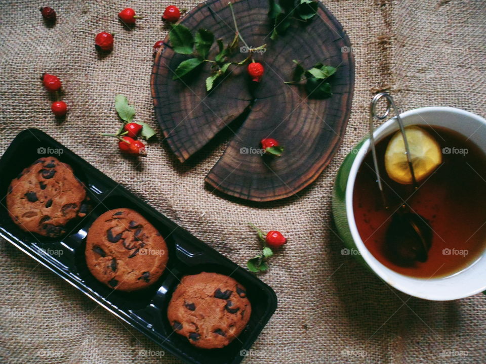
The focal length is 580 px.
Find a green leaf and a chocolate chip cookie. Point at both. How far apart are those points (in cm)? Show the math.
Green leaf: at (186, 67), depth ≈ 43.0 cm
Chocolate chip cookie: at (209, 309), depth ≈ 41.6 cm
Gap across the image ≈ 17.7 cm
Depth gap = 43.0 - 41.6 = 1.4 cm
Distance = sqrt(gap across the image^2 + depth gap^2) = sqrt(17.7^2 + 1.4^2) = 17.8 cm
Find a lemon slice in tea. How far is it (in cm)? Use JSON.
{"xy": [417, 154], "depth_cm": 36.6}
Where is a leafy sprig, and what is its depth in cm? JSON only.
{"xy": [203, 50], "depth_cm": 43.0}
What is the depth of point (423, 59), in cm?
46.5
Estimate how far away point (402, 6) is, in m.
0.466
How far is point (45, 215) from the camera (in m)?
0.428
